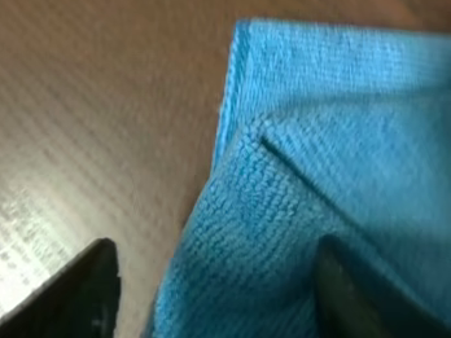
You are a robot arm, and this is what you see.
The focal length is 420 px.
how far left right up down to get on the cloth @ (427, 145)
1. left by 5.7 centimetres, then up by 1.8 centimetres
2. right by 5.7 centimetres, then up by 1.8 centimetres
2
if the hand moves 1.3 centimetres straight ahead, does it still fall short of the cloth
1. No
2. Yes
2
